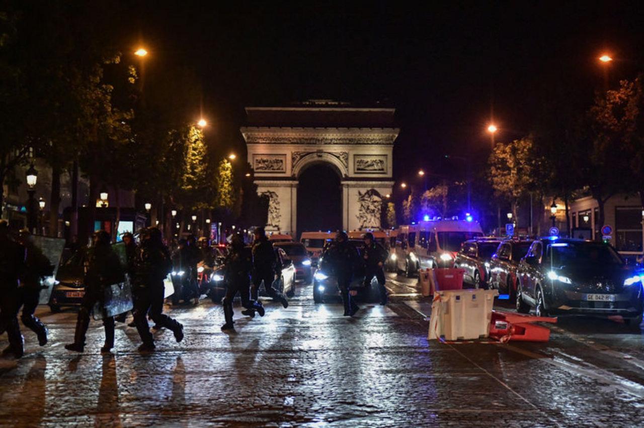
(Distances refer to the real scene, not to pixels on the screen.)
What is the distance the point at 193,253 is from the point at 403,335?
804cm

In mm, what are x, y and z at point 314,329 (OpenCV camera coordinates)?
(-125, 1852, 13375)

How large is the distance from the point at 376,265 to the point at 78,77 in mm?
9900

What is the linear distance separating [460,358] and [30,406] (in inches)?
198

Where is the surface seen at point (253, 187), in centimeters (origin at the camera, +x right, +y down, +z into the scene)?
(-640, -251, 7806)

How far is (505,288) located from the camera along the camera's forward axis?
19688 millimetres

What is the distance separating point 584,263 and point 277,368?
8.22 meters

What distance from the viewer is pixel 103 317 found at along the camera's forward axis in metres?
10.6

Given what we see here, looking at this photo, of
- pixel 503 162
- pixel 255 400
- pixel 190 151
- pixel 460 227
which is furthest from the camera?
pixel 503 162

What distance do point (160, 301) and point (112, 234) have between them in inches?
1019

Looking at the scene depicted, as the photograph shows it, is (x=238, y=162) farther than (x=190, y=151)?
Yes

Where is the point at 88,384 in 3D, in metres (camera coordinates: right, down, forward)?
(-2.32, 1.70, 8.32)

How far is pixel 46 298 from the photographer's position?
1160 cm

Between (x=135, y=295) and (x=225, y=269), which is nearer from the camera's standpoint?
(x=135, y=295)

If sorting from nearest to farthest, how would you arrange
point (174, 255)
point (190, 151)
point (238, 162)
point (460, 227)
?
1. point (174, 255)
2. point (460, 227)
3. point (190, 151)
4. point (238, 162)

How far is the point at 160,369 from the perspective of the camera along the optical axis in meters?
9.26

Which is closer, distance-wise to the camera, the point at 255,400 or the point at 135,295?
the point at 255,400

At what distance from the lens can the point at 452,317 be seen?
1158cm

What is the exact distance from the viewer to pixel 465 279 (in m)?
23.9

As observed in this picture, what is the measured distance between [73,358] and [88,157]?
863 inches

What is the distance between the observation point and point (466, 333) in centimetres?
1170

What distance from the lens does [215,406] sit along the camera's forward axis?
7270 millimetres

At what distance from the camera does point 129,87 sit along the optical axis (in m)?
30.4
